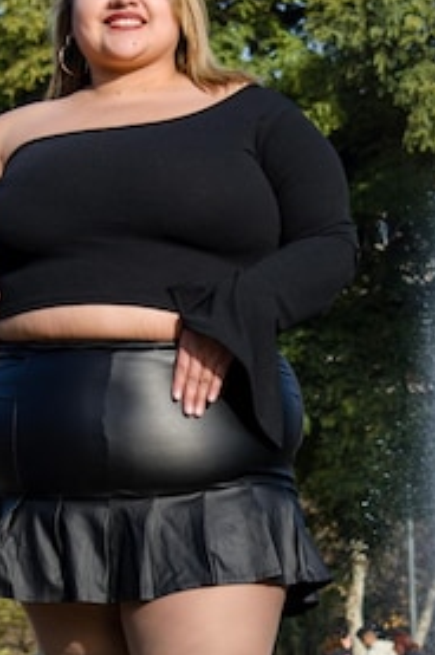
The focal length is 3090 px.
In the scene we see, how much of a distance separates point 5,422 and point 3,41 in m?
26.5

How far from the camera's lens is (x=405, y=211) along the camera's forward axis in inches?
1303

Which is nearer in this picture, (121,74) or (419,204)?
(121,74)

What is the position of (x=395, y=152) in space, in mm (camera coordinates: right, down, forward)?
(1932, -1893, 33512)

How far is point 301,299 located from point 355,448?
86.7ft

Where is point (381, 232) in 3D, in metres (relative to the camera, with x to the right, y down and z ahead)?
(1.82, -1.04, 34.18)

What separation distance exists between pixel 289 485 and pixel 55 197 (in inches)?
27.5

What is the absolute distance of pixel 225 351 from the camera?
562cm

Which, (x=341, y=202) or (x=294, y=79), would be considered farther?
(x=294, y=79)

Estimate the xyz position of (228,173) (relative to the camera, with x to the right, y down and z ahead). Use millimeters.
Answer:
(20, -286, 5765)

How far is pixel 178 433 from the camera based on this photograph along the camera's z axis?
5618 mm

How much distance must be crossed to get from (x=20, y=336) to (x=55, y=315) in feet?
0.38

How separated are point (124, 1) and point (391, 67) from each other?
26142 millimetres

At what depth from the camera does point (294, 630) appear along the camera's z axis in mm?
40594

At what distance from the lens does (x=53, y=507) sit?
571cm

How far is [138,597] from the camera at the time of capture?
5597 mm

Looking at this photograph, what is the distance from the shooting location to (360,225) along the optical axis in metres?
33.9

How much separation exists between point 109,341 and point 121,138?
409mm

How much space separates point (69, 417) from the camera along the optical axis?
5661 millimetres

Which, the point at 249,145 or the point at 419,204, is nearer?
the point at 249,145

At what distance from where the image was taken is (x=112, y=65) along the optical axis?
19.8 feet
